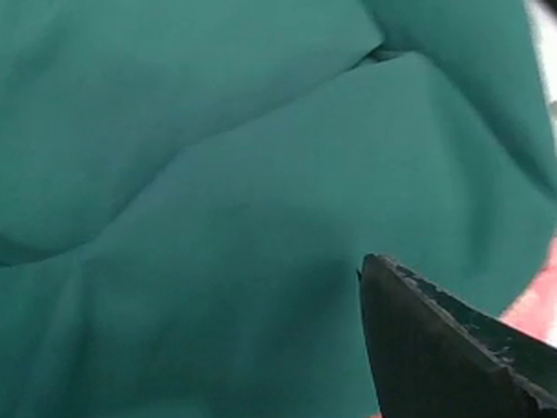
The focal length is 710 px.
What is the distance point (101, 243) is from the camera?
18.7cm

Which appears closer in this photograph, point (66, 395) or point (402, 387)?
point (402, 387)

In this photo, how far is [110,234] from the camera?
187 mm

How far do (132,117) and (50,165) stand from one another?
28mm

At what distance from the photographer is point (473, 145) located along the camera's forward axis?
0.18 m

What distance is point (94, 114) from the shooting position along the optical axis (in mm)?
193

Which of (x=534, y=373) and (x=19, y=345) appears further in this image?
(x=19, y=345)

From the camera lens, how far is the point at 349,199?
7.10 inches

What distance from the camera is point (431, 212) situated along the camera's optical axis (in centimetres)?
17.9

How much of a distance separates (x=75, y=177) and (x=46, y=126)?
0.65 inches

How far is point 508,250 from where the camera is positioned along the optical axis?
17.9 cm

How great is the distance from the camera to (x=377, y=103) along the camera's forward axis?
0.18 metres

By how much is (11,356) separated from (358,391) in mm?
91

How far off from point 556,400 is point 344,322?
10.0 cm

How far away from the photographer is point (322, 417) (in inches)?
7.23

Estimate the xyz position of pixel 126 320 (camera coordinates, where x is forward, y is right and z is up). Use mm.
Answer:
(186, -40, -29)

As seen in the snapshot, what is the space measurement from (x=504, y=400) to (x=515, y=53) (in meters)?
0.13

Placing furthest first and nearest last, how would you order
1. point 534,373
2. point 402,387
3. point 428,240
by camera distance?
point 428,240, point 402,387, point 534,373

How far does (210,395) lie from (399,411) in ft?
0.24

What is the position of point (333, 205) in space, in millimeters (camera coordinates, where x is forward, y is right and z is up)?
(180, 13, 1)

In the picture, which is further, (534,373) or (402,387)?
(402,387)

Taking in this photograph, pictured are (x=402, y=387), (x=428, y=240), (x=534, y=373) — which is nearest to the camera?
(x=534, y=373)

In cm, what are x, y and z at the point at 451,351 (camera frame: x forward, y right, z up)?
(10.2, 2.3, -1.9)
